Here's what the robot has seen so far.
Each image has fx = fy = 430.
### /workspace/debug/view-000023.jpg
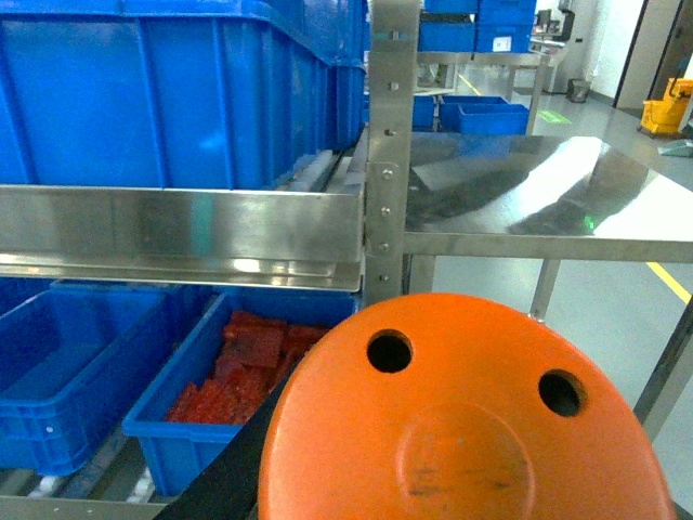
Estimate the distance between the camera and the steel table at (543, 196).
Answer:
Approx. 30.6 inches
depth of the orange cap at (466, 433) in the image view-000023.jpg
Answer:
Approx. 3.0 inches
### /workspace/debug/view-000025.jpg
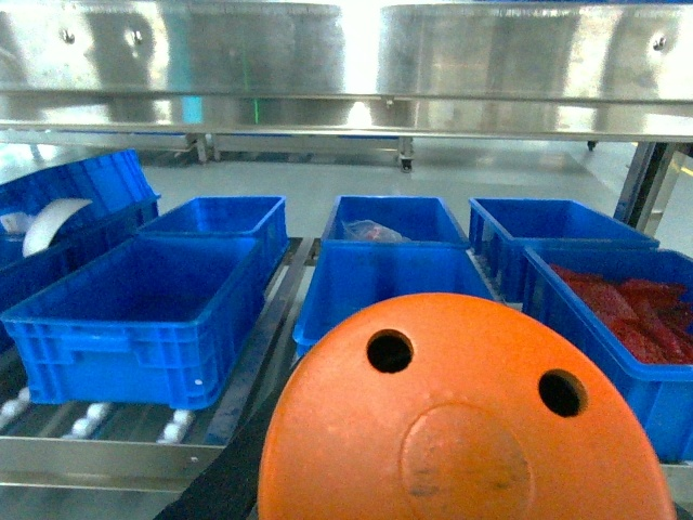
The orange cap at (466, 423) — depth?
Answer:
Approx. 3.0 inches
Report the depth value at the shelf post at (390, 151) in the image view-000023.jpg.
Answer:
Approx. 20.0 inches
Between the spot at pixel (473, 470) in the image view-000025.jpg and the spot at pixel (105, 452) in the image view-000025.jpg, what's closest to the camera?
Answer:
The spot at pixel (473, 470) in the image view-000025.jpg
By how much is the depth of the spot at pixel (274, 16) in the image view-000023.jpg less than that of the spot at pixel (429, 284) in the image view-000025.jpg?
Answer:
24.8 inches
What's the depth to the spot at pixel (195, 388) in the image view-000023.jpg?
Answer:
Approx. 33.3 inches
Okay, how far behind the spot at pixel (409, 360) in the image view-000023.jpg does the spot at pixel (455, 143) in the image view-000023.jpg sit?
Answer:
Approx. 39.4 inches
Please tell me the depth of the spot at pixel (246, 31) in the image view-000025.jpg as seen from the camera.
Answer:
Approx. 13.2 inches
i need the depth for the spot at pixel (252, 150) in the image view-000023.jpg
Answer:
Approx. 15.8 inches
